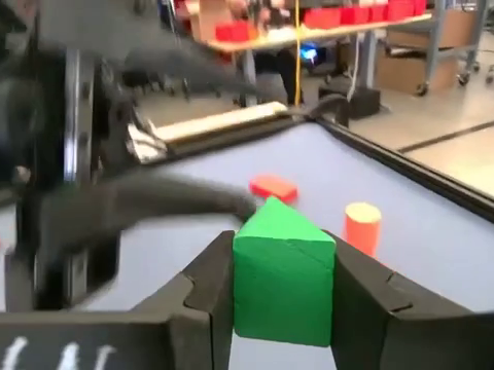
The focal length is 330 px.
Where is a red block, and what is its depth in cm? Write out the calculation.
Location: (268, 185)
Opposite edges: (250, 182), (296, 193)
Span in pixels = √((296 − 250)² + (193 − 182)²) = 47 px
Real span ≈ 6.3 cm
Depth = focal length × real span ÷ span in pixels = 330 × 6.3 ÷ 47 = 44.2 cm
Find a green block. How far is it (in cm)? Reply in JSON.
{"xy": [284, 251], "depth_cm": 9.5}
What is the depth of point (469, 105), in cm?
275.1
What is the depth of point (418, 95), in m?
3.050
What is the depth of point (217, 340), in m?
0.066
